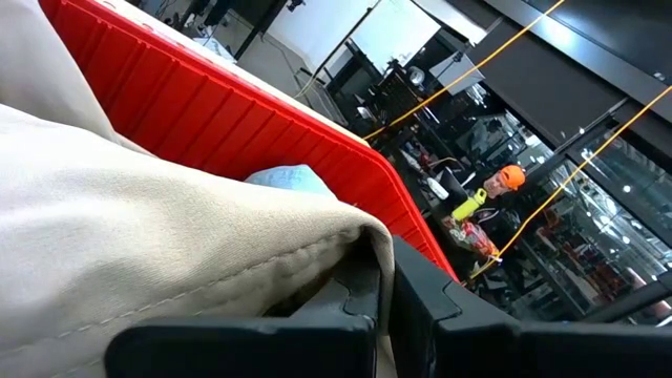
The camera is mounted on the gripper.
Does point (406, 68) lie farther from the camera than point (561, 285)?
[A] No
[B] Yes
[A]
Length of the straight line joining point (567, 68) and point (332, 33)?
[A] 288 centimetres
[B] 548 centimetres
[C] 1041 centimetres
[A]
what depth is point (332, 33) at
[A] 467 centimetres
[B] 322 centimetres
[A]
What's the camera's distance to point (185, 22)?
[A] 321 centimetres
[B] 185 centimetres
[A]
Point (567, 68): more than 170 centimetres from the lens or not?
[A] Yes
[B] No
[A]
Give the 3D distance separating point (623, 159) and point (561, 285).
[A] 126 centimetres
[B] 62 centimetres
[A]
